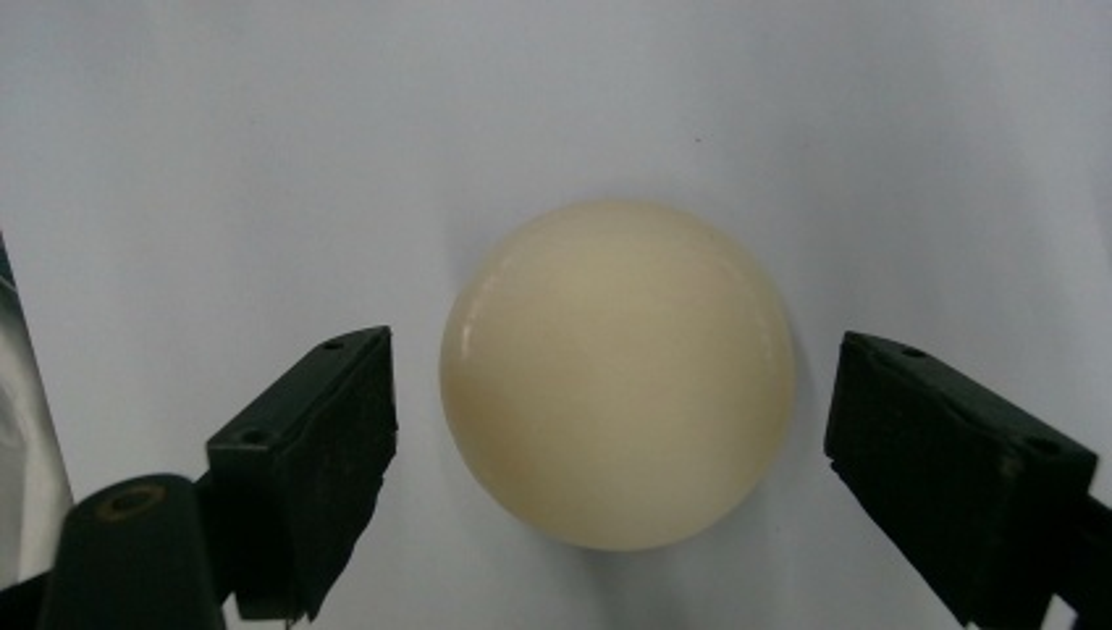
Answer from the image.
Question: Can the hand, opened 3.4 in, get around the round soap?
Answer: Yes

